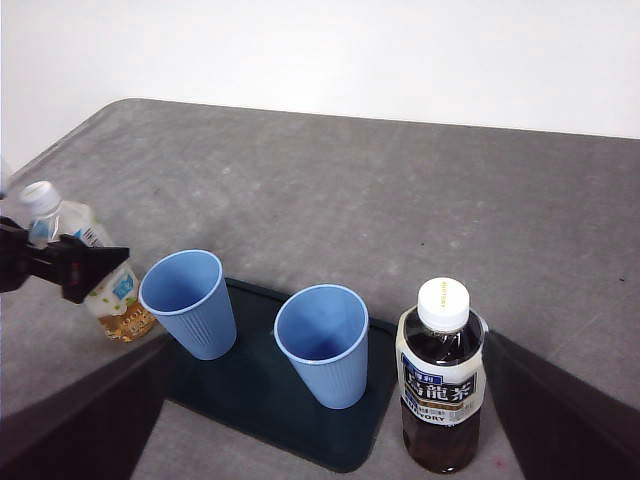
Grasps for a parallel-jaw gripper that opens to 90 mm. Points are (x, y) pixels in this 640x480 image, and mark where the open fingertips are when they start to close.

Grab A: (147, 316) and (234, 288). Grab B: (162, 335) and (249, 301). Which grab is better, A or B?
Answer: A

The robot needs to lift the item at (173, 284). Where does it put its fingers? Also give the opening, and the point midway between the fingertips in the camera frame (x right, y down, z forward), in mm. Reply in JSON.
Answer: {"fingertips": [[147, 316], [232, 281]], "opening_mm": 90, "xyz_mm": [-141, 62, 466]}

